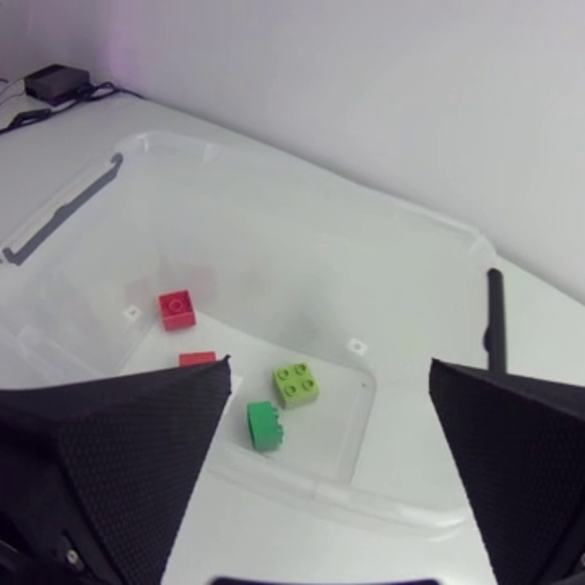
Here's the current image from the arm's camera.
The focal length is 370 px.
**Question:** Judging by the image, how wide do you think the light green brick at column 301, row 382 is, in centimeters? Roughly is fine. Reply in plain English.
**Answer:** Looks like 3 cm.

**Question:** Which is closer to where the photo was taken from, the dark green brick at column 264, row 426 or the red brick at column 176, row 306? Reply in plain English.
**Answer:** The dark green brick sits closer.

